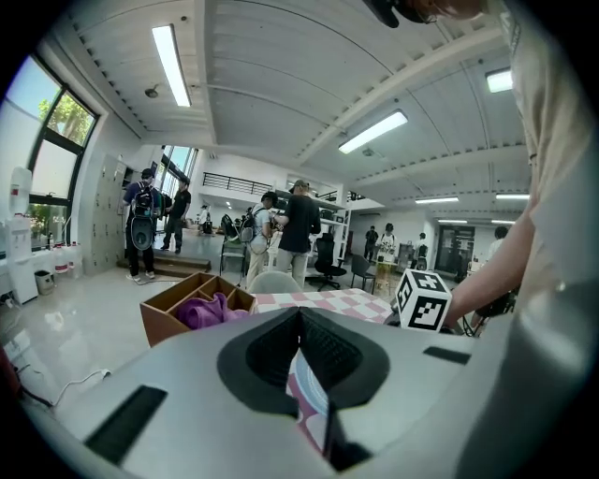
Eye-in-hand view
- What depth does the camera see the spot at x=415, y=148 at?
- 188.9 centimeters
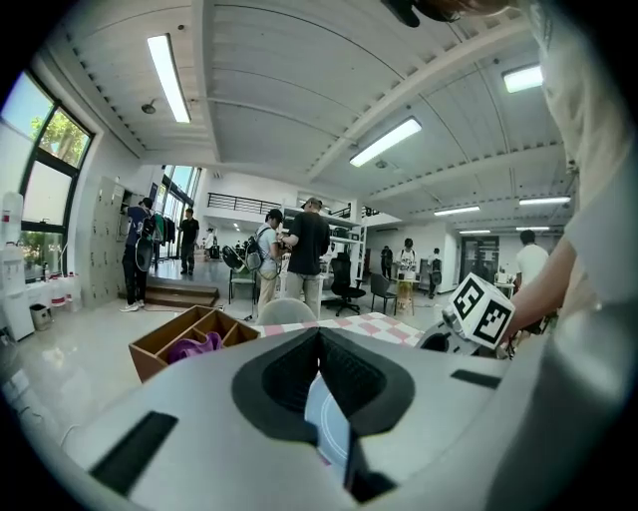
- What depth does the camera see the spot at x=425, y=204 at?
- 387.9 centimeters
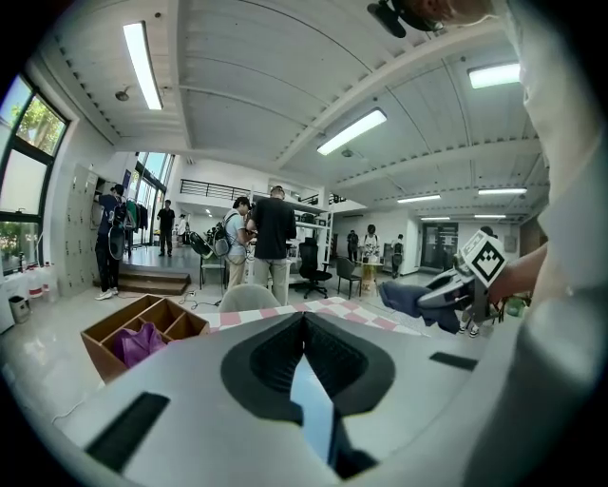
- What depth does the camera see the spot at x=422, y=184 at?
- 307.8 centimeters
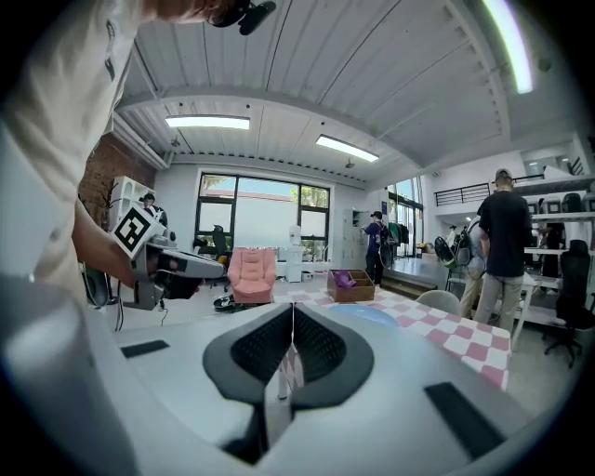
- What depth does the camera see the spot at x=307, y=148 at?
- 264.1 centimeters
